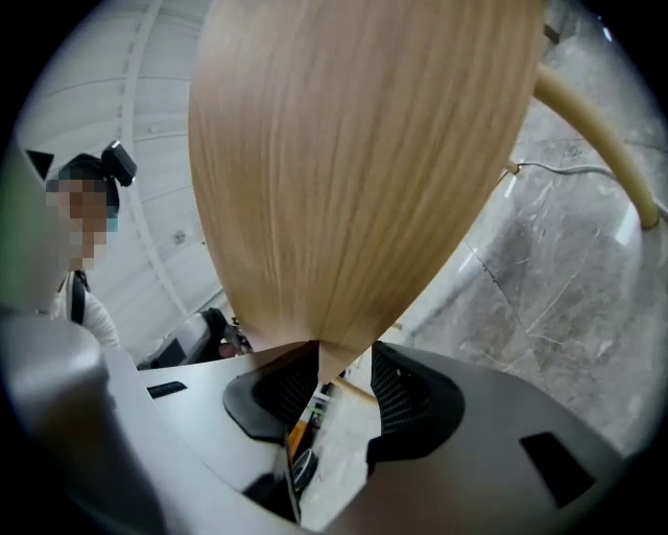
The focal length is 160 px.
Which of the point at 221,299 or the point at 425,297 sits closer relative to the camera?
the point at 425,297

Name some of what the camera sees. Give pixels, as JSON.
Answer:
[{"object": "wood panel", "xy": [344, 158]}]

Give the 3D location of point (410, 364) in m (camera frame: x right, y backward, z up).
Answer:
(0.036, -0.069, -0.050)

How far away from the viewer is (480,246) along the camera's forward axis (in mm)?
430

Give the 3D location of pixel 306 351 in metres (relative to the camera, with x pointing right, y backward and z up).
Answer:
(-0.021, -0.091, -0.054)

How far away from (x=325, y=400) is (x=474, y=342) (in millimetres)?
2099

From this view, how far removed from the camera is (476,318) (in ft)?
1.108

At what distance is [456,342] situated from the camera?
366mm

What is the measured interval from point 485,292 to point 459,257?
8.64 inches

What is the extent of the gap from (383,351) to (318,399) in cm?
232.8

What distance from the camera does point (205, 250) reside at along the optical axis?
2290mm

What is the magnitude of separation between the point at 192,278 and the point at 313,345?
333.4 cm

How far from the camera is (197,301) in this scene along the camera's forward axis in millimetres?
2414

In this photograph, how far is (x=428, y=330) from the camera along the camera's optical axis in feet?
1.699

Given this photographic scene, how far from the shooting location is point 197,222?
1954mm

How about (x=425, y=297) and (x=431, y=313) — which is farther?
(x=425, y=297)

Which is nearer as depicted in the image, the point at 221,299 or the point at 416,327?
the point at 416,327

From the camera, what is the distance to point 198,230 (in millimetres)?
2029
